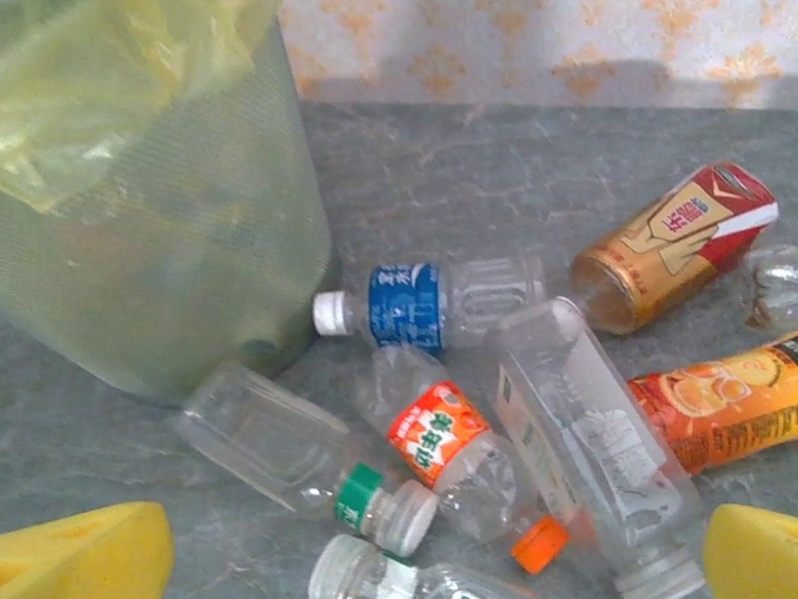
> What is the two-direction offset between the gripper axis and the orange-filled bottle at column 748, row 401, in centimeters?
Aligning the claw with the orange-filled bottle at column 748, row 401 in the gripper frame takes 17.4 centimeters to the right and 9.5 centimeters down.
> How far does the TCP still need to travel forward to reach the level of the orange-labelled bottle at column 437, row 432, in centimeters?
I'd say 18.1 centimeters.
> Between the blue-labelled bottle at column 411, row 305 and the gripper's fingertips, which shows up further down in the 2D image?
The gripper's fingertips are further down in the 2D image.
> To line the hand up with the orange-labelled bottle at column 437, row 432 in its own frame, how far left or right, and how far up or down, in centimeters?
It's 0.1 centimeters to the right and 11.5 centimeters down in the gripper's frame.
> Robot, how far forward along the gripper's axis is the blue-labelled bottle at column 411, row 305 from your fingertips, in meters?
0.256 meters or so.
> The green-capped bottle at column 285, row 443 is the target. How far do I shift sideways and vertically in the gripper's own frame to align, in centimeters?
To line the gripper up with the green-capped bottle at column 285, row 443 in its own frame, it should move 8.8 centimeters to the left and 12.7 centimeters down.
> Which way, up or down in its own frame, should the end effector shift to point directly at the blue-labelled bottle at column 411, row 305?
In the tool frame, the vertical direction toward the blue-labelled bottle at column 411, row 305 is down.
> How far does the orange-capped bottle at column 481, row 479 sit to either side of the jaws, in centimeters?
Best guess: 2.5 centimeters to the right.
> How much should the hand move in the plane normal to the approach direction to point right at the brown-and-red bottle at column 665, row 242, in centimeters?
To center the brown-and-red bottle at column 665, row 242 on the tool axis, the gripper moves 15.2 centimeters to the right and 3.3 centimeters down.
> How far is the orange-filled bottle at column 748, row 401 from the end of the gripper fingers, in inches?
Close to 10.6 inches.
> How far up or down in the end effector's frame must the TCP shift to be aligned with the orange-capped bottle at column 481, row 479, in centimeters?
The up/down move of the end effector in its own frame that lines it up with the orange-capped bottle at column 481, row 479 is 13.1 centimeters down.
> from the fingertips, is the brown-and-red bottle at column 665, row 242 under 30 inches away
yes
